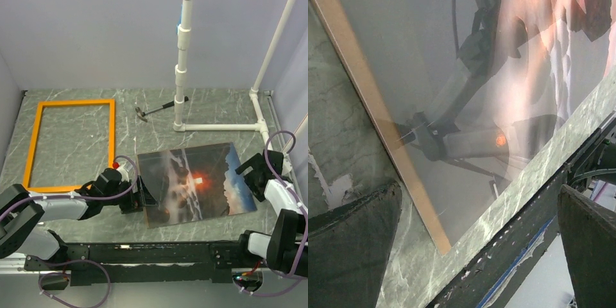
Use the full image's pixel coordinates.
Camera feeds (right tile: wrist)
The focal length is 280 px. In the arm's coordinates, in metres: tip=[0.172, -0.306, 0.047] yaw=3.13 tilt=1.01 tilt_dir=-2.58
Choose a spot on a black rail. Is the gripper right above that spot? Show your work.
Black rail: pixel (578, 166)
Where the gripper would land: (432, 169)
Offset right in the picture ≈ 0.245 m
Offset up in the picture ≈ -0.089 m
Picture right, in the arm's axes = (cos(yaw), sin(yaw)) = (cos(3.13), sin(3.13)) = (-1.000, 0.012)
Picture up, in the arm's axes = (-sin(yaw), cos(yaw)) = (-0.012, -1.000)
Move = offset right × picture right + offset up × picture up = 0.245 × (-1.000, 0.012) + (-0.089) × (-0.012, -1.000) = (-0.244, 0.092) m
Goal = tip + move = (0.172, -0.306) + (-0.244, 0.092) = (-0.072, -0.214) m
Distance to move = √((-0.244)² + 0.092²) = 0.261 m
Lined up (within 0.02 m)? 0.261 ≥ 0.02, so no
